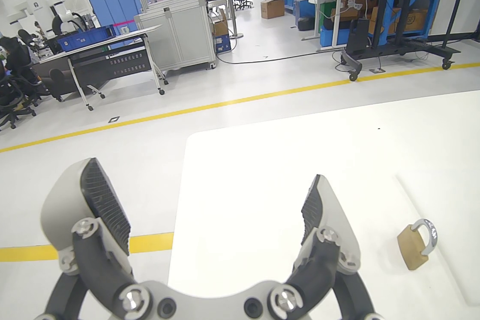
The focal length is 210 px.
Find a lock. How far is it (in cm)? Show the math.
Location: (413, 249)
Endpoints: (409, 224), (427, 260)
Span in pixels = sqrt((427 - 409)^2 + (260 - 224)^2) = 40 px
Real span: about 4.3 cm
Distance from the camera = focal length * real span / span in pixels = 210 * 4.3 / 40 = 22.6 cm
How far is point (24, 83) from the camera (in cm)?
276.3
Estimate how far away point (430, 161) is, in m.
0.33
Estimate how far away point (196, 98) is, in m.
2.14
